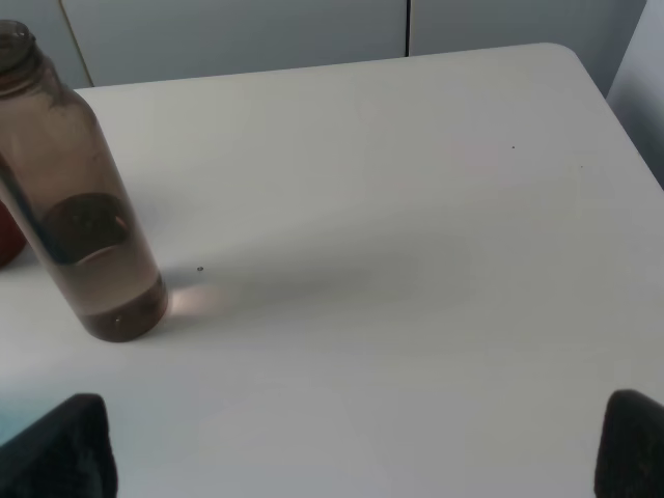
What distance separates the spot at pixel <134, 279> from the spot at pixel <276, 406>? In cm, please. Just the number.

10.8

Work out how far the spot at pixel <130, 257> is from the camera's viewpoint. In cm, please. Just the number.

35.2

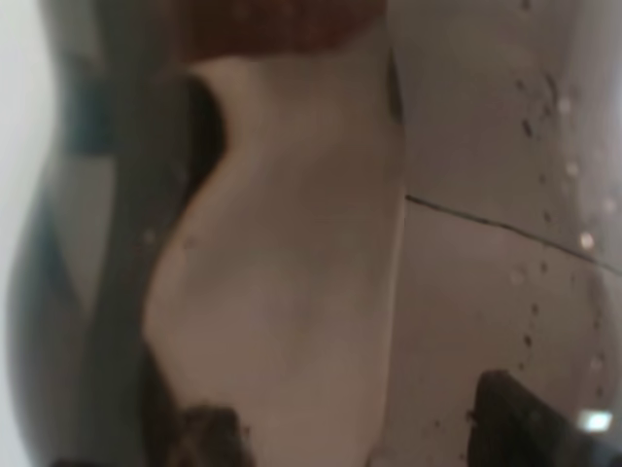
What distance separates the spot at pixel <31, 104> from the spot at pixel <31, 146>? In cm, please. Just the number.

1.6

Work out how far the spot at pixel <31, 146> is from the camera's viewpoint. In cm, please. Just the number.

22.6

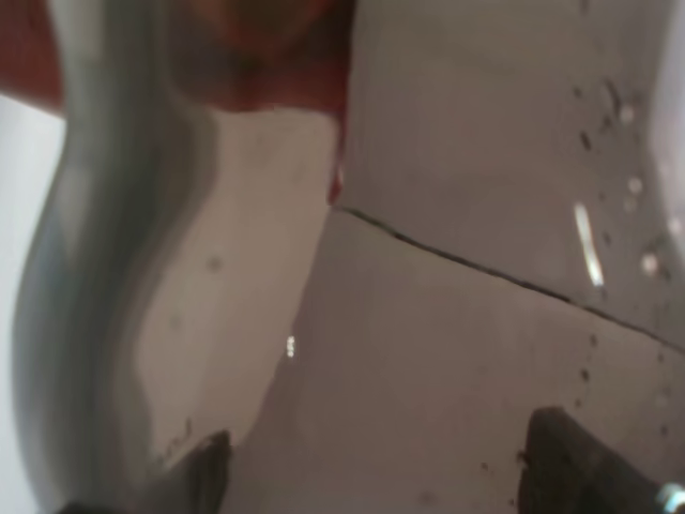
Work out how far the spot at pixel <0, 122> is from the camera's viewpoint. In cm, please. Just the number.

27.4

